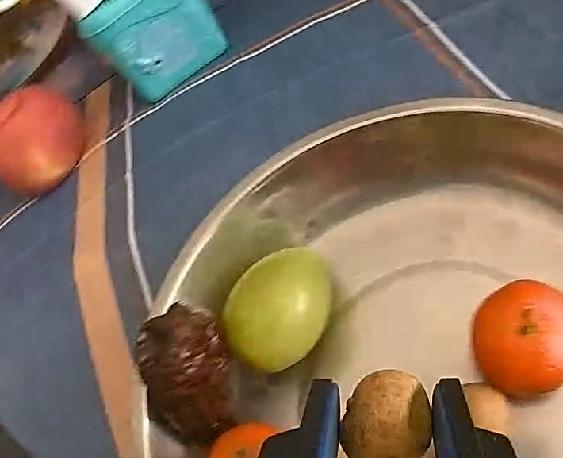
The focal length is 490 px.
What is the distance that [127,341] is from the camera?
231mm

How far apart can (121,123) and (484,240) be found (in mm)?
260

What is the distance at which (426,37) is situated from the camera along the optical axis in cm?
25.1

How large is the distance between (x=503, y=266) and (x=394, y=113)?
0.076 meters

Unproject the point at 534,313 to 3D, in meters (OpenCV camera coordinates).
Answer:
(0.076, 0.025, 0.132)

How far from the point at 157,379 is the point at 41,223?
0.204 metres

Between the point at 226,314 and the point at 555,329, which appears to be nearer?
the point at 555,329

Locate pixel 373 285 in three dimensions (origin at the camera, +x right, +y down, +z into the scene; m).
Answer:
(0.037, 0.023, 0.195)

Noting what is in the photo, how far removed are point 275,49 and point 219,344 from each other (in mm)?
199

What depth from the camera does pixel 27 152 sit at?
0.296 m

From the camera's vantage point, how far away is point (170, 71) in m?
0.311

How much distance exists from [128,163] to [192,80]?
0.233 feet

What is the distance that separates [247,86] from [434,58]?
0.111m

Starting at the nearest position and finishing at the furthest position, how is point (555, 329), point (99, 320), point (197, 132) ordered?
point (555, 329)
point (99, 320)
point (197, 132)

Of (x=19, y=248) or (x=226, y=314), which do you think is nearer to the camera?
(x=226, y=314)

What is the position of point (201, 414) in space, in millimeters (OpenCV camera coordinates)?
(-31, 66, 168)

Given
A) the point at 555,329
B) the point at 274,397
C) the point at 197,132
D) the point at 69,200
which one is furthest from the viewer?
the point at 69,200

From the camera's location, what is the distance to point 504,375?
13.6 cm

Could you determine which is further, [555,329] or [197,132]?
[197,132]

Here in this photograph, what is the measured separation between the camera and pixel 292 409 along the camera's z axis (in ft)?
0.607

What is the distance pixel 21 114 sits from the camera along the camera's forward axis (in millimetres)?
293

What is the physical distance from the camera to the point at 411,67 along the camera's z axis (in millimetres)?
243

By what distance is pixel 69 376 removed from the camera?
0.784 ft
